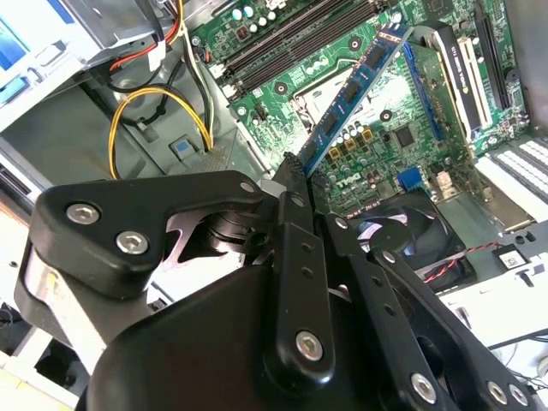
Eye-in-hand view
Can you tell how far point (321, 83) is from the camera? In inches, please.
Approximately 12.2 inches
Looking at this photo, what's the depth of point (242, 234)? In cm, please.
Approximately 11.7 centimetres
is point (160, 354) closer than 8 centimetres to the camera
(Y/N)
Y
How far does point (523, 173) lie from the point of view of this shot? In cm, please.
Approximately 30.2 centimetres
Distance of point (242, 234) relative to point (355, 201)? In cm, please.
Approximately 28.4 centimetres
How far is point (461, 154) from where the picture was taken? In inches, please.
Approximately 11.6 inches
